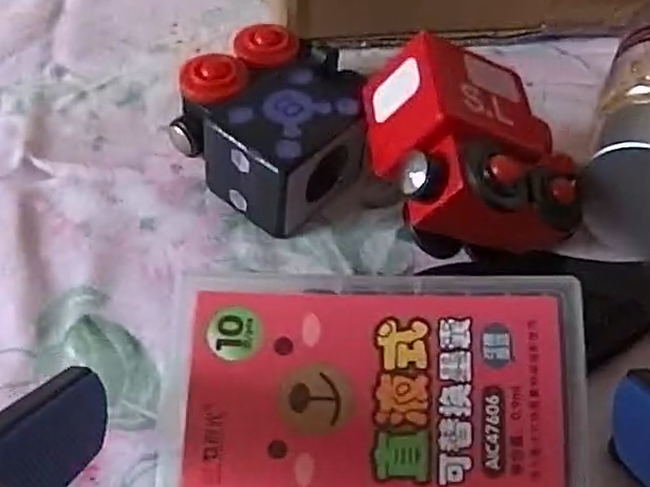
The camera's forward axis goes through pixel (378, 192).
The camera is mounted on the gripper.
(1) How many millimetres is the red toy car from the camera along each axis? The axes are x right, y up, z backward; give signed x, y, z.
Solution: (24, 11, -180)
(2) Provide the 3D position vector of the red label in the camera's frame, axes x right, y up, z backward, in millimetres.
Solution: (4, -42, -144)
